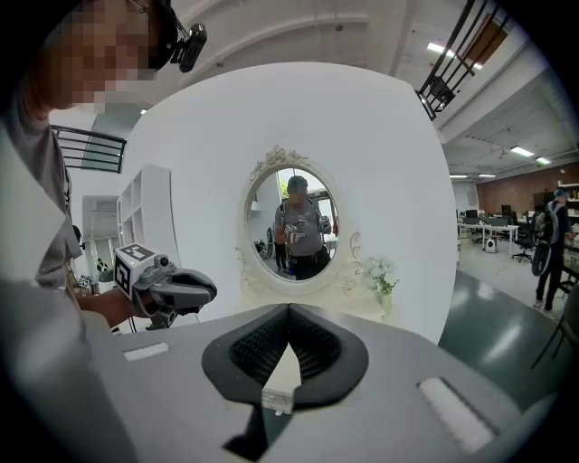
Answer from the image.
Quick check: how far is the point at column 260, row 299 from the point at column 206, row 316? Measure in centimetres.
about 63.5 cm
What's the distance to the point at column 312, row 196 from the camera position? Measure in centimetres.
about 61.1 cm
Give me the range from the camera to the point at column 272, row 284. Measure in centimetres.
about 67.5 cm
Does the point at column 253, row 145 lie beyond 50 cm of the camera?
yes
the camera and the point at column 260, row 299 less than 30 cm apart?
no
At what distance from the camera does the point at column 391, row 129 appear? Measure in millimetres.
about 487 mm
